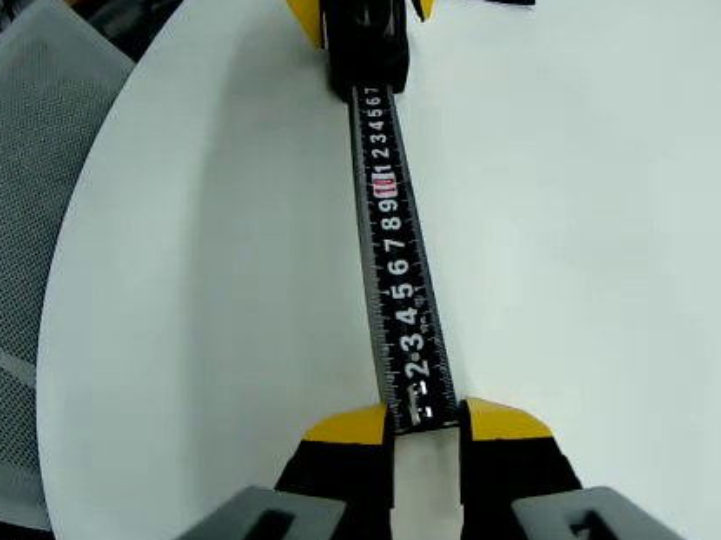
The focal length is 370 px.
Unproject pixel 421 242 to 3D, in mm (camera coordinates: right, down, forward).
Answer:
(24, -11, 141)

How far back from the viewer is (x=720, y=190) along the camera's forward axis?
0.14 m

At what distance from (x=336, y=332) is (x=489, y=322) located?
0.06 metres

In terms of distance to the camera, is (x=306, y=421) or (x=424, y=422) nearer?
(x=424, y=422)

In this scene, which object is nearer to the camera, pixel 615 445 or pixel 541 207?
pixel 615 445

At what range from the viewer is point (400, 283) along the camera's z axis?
13.4 centimetres

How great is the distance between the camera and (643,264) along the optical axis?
0.436 feet

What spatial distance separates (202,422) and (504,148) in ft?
0.65

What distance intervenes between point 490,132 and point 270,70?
167mm

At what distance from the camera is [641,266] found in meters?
0.13

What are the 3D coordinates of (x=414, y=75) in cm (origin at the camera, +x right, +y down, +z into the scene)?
(3.0, -12.2, 20.6)

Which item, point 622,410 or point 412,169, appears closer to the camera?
point 622,410

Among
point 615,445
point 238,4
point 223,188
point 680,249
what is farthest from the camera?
point 238,4

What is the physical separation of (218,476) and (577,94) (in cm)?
28.4

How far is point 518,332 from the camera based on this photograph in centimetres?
13.5

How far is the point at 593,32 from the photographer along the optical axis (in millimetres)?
206

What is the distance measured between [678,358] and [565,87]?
0.570 feet

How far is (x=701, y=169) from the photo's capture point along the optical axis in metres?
0.14

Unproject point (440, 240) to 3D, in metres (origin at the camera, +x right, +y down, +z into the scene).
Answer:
(0.035, -0.013, 0.158)

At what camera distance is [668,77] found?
17.6 cm

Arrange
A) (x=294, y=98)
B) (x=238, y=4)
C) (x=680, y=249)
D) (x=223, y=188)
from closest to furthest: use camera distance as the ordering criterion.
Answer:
(x=680, y=249) < (x=223, y=188) < (x=294, y=98) < (x=238, y=4)

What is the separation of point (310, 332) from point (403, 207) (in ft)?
0.21

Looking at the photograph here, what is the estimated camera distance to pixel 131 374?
16.0 centimetres
